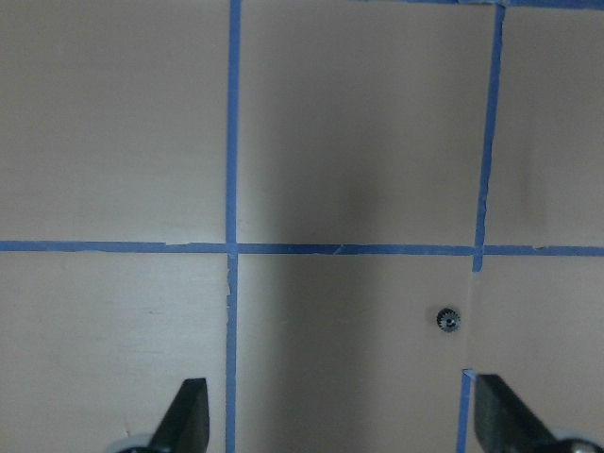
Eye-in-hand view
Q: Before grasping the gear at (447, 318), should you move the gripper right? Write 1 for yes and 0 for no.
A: 1
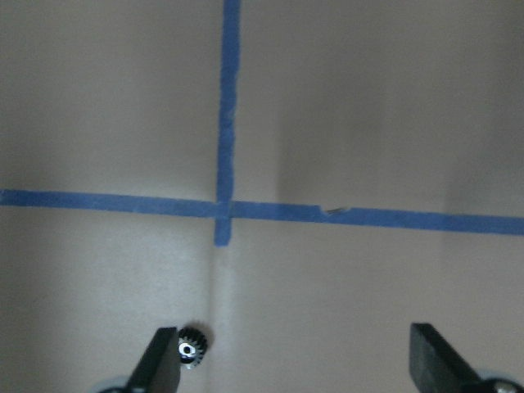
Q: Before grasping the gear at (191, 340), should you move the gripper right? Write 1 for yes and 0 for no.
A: 0
